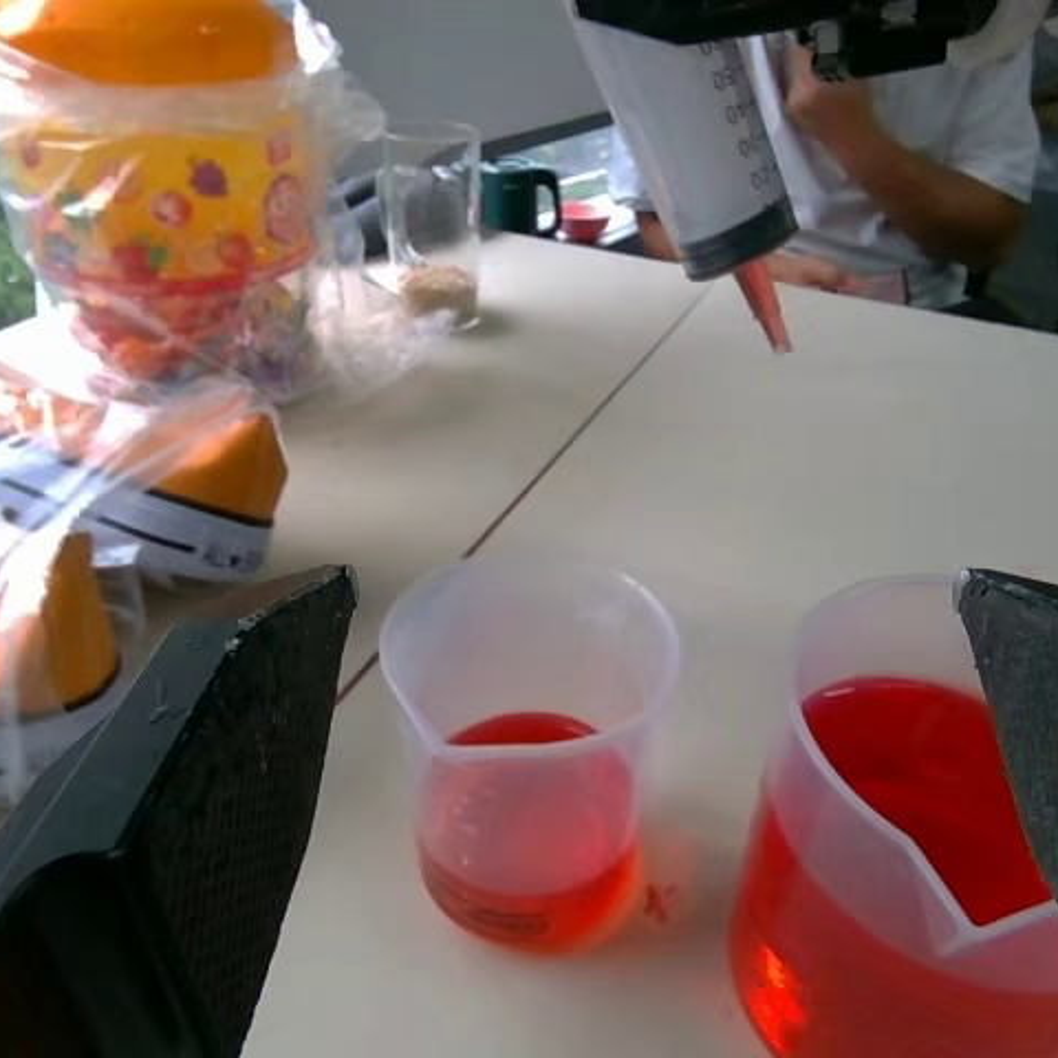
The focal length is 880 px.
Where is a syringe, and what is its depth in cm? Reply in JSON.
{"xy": [708, 89], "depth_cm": 24.4}
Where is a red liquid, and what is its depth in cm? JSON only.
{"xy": [898, 1008], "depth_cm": 17.8}
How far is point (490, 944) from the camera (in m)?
0.242
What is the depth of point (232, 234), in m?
0.421
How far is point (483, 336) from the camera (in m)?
0.587
